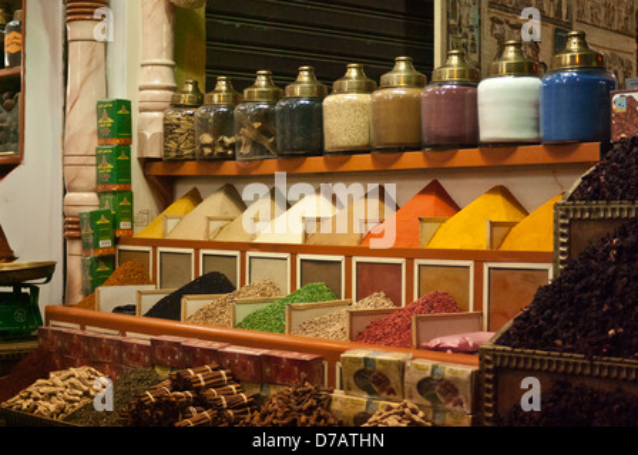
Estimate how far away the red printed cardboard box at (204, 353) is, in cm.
252.9
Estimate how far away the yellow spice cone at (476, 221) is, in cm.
262.3
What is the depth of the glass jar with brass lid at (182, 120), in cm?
361.3
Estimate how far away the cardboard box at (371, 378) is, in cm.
213.1
